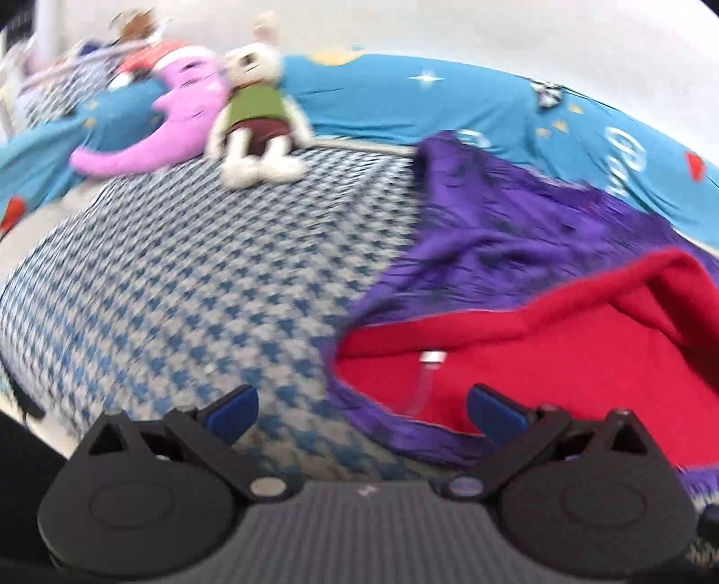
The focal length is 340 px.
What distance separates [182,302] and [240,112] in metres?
0.362

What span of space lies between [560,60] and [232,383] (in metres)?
0.704

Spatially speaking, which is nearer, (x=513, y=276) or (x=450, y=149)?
(x=513, y=276)

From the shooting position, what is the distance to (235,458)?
0.070 m

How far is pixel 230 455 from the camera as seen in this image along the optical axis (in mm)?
71

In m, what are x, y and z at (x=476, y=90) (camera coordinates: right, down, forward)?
(0.176, -0.353, 0.436)

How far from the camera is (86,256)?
10.48 inches

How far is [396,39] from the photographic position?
491 mm

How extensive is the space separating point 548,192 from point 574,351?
0.797 feet

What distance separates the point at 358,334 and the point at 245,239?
18.8cm

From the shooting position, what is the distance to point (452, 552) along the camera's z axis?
0.138ft

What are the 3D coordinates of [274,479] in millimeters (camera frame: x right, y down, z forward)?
(-20, 36, 64)

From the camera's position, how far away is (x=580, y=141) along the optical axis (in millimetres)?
413

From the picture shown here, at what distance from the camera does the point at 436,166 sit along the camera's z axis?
0.960ft

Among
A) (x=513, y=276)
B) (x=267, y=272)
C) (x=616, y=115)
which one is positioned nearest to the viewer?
(x=513, y=276)

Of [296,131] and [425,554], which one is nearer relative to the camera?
[425,554]

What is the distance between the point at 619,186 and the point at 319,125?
534mm

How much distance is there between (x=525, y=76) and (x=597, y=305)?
1.633 feet

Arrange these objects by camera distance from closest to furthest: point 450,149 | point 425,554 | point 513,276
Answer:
point 425,554 → point 513,276 → point 450,149

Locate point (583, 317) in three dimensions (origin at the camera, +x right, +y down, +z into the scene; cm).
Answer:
(17.0, 0.6, 22.5)

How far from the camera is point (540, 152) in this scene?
1.449 ft

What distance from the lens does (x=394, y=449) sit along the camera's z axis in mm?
159

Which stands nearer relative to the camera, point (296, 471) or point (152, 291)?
point (296, 471)
